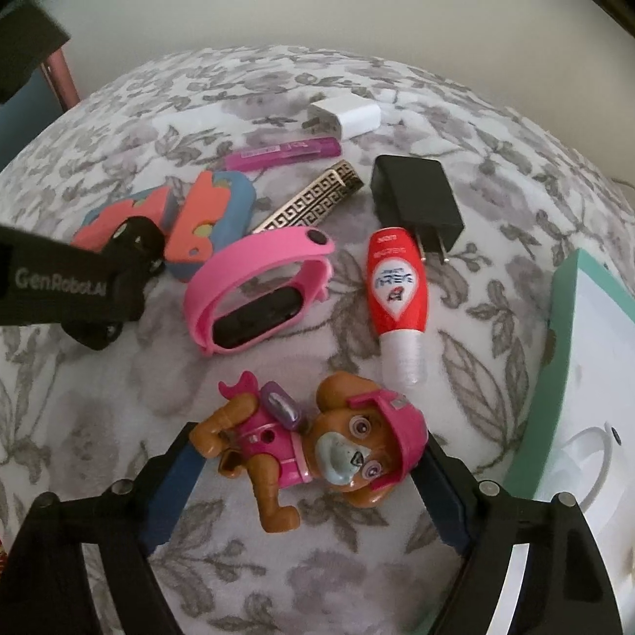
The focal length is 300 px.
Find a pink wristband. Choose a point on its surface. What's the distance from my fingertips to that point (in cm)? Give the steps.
Where the fingertips would meet: pixel (305, 427), depth ≈ 12.9 cm
Pink wristband: pixel (254, 254), depth ≈ 9.6 cm
Ahead = object depth - fingertip depth = 9.6 - 12.9 = -3.3 cm
Right of the fingertips ≈ -1.7 cm
Down from the fingertips ≈ -6.6 cm
Straight-line distance = sqrt(ahead^2 + right^2 + down^2) = sqrt((-3.3)^2 + (-1.7)^2 + (-6.6)^2) = 7.6 cm
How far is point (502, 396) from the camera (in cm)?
12.3
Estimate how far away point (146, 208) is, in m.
0.150
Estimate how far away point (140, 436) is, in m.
0.123
